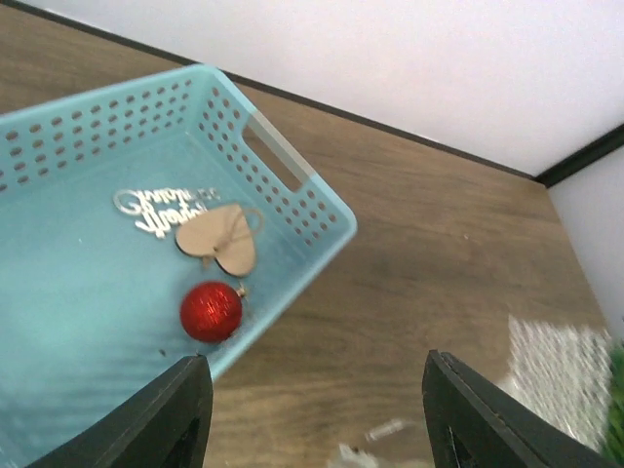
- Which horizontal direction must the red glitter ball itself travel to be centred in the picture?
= right
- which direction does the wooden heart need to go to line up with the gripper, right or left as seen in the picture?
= right
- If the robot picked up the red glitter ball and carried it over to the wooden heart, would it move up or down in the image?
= up
